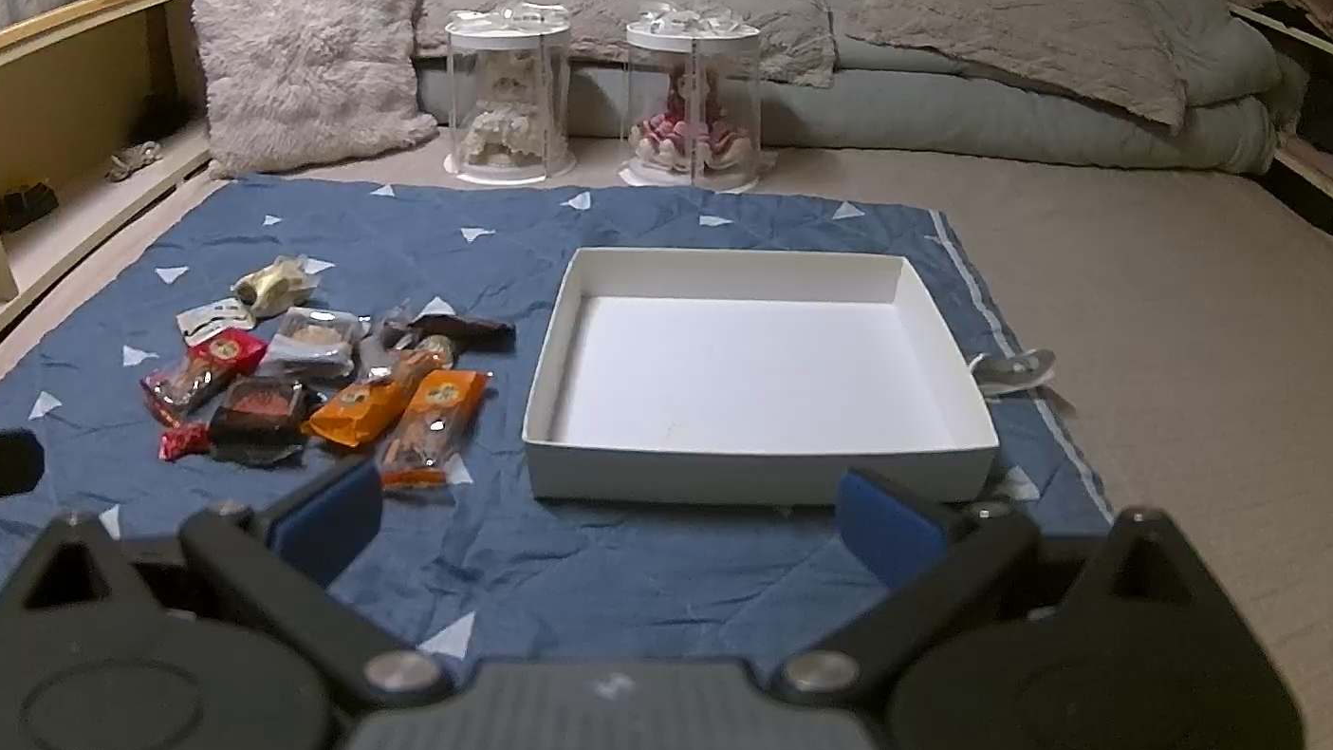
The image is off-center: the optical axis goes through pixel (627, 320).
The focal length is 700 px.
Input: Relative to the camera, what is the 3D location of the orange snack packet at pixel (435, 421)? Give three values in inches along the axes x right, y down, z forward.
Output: (-5.2, 3.2, 19.5)
